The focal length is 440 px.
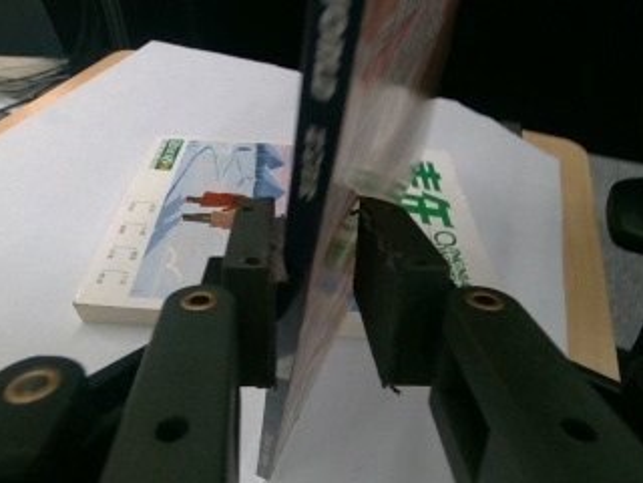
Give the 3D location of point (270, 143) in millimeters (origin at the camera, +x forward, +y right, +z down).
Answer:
(380, -45, -86)

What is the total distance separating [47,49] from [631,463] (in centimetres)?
204.4

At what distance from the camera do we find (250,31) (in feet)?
4.728

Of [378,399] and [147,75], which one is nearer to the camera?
[378,399]

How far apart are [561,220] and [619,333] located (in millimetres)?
954

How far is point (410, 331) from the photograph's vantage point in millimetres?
81

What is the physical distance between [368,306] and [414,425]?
16.7 cm

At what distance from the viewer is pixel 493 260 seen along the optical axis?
32.4 cm

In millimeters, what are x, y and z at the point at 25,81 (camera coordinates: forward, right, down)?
(1749, -1266, -684)

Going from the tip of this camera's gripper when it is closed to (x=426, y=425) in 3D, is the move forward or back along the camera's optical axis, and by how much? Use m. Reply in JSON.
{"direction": "forward", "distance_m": 0.122}

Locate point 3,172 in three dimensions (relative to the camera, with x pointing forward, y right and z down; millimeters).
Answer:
(356, -278, -61)

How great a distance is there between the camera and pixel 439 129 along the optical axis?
0.447m

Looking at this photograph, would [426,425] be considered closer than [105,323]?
Yes

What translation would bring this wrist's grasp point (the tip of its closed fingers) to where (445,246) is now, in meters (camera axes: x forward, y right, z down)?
(0.192, 0.082, -0.003)

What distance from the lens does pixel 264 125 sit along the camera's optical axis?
432 millimetres

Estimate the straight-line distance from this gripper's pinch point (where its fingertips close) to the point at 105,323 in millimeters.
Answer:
206

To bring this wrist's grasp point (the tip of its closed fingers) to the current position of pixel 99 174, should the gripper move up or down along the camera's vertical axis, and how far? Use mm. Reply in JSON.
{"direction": "up", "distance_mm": 65}

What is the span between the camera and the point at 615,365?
11.70 inches

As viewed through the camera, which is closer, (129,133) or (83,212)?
(83,212)

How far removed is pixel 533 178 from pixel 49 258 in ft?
1.315

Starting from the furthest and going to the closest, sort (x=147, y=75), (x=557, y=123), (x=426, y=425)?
(x=557, y=123), (x=147, y=75), (x=426, y=425)

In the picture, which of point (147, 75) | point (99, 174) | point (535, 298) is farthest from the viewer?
point (147, 75)

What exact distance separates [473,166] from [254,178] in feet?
0.662

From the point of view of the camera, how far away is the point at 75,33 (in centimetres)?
157.6

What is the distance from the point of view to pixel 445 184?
356 mm

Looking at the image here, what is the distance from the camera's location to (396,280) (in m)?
0.080

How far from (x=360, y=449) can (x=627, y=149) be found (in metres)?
1.486
